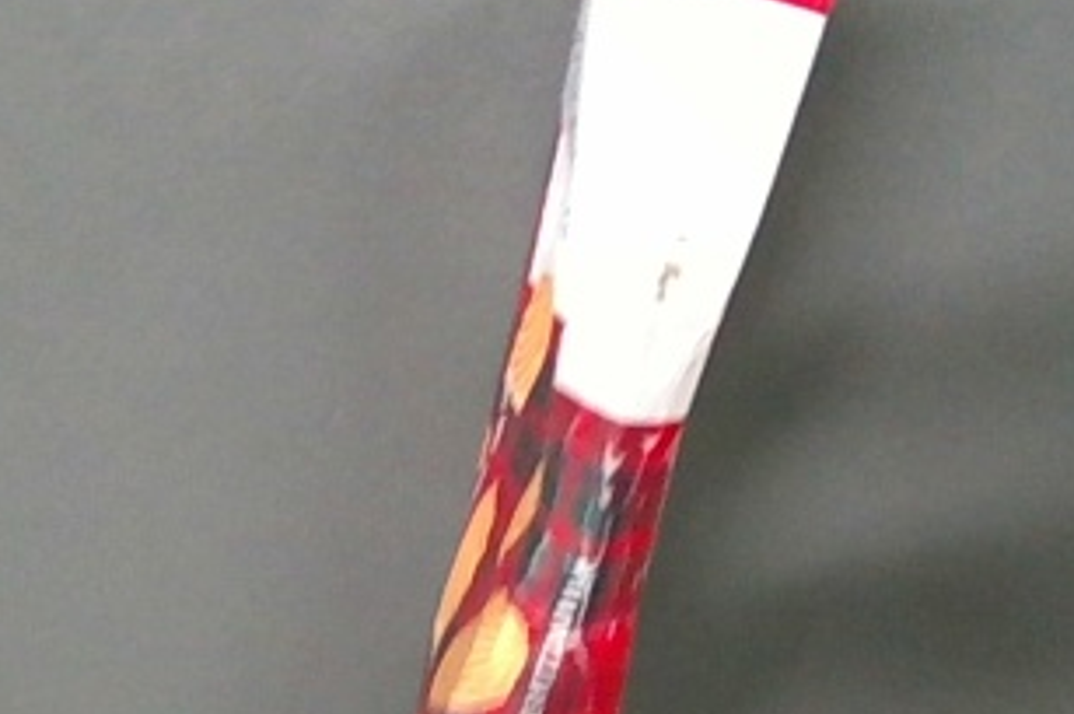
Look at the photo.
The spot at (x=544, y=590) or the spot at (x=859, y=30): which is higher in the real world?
The spot at (x=544, y=590)

